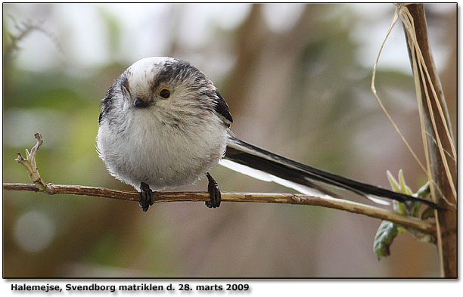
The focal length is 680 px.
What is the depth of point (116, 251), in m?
0.354
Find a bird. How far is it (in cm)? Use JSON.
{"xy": [193, 138], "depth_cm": 25.8}
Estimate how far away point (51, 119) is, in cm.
34.4
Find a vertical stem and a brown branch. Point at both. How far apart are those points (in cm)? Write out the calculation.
Vertical stem: at (432, 144), depth ≈ 28.4 cm
Brown branch: at (239, 198), depth ≈ 25.0 cm
Offset across the image ≈ 8.4 cm
Depth offset = 28.4 - 25.0 = 3.4 cm
Straight-line distance = √(offset across the image² + depth offset²) = √(8.4² + 3.4²) = 9.1 cm
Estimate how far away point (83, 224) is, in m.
0.350
